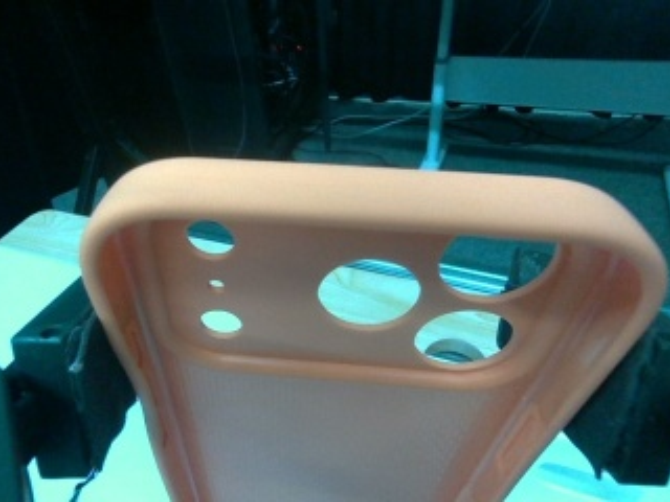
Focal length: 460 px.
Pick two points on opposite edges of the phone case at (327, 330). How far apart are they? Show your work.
Actual size: about 7.7 cm
Edge pixels: (105, 330), (643, 330)
Size in pixels = 643 - 105 = 538 px
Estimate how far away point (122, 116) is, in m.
1.471
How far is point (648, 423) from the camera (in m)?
0.067
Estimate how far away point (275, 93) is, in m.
1.638
